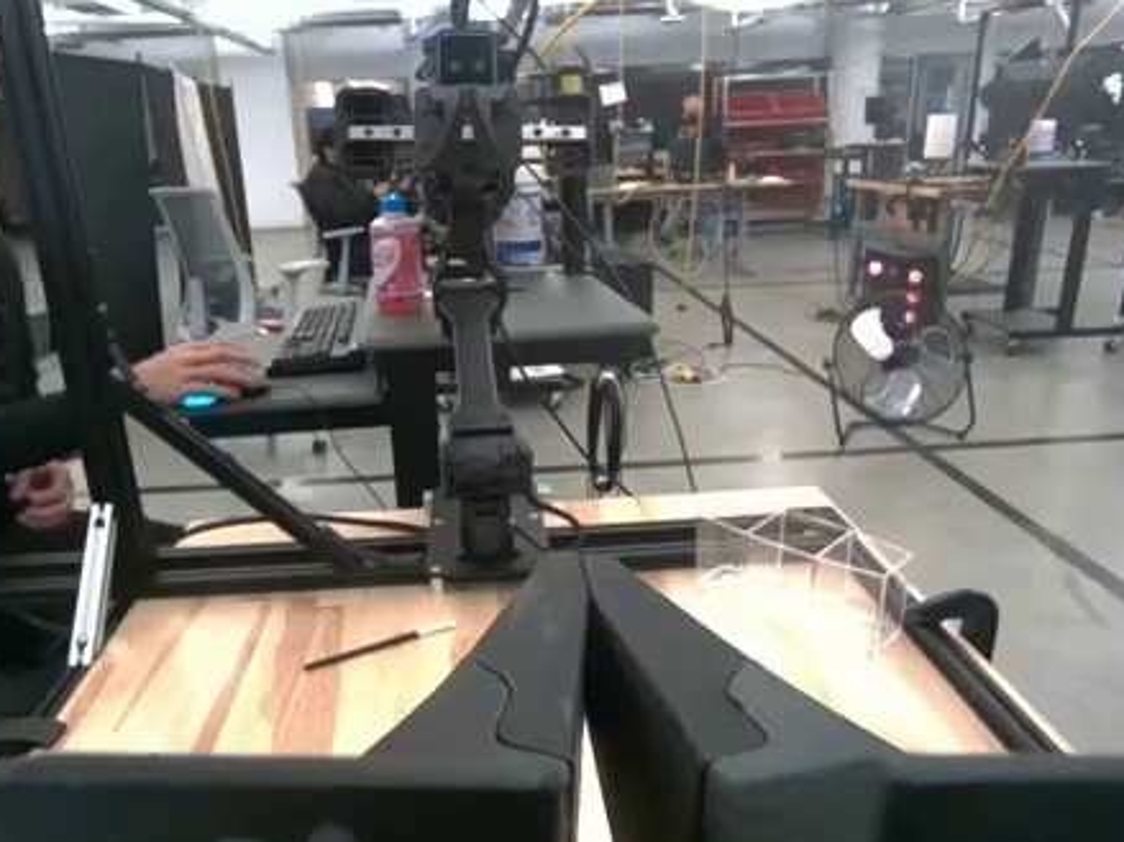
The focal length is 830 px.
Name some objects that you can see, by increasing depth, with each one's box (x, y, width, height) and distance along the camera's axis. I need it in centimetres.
black keyboard: [266, 299, 98, 80], 143.8 cm
black floor fan: [824, 292, 151, 156], 346.6 cm
black desk: [965, 161, 156, 190], 438.5 cm

